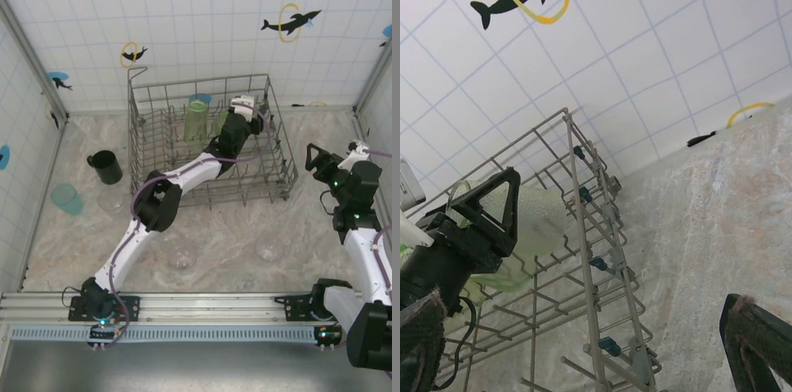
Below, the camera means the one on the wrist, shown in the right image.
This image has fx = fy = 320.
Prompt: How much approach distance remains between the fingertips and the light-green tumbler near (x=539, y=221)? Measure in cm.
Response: 23.3 cm along the approach axis.

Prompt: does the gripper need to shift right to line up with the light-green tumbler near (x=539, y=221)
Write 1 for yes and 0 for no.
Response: 0

